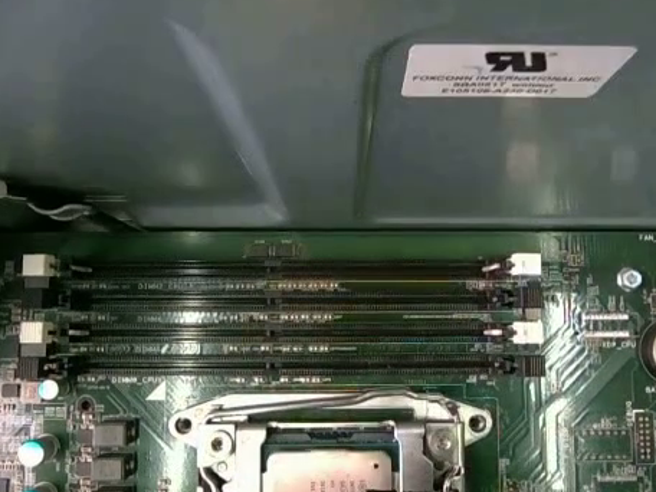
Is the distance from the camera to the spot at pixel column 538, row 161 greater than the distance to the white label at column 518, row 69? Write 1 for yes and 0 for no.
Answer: 1
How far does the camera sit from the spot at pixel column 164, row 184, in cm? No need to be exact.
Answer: 15 cm.
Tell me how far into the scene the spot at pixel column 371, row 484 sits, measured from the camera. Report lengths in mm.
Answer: 169 mm.
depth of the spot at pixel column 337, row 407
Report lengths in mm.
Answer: 178 mm.
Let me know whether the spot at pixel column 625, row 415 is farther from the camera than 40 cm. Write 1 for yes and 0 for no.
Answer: 0
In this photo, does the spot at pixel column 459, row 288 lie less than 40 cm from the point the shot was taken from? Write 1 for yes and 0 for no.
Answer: 1
